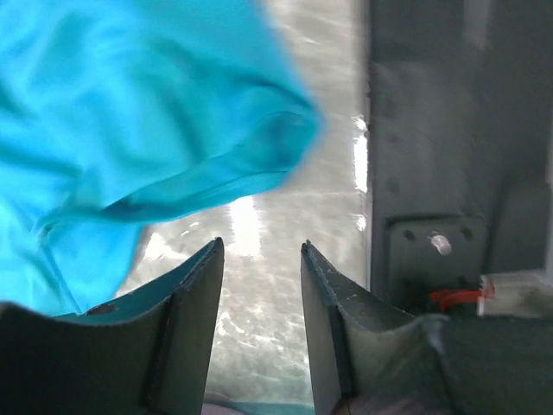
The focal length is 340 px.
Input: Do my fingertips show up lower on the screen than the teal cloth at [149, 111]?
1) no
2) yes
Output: 2) yes
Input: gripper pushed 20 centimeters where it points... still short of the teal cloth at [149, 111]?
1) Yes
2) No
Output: 2) No
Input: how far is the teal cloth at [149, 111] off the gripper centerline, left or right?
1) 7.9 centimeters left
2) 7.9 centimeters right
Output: 1) 7.9 centimeters left
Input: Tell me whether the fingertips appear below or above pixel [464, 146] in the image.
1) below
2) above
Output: 1) below
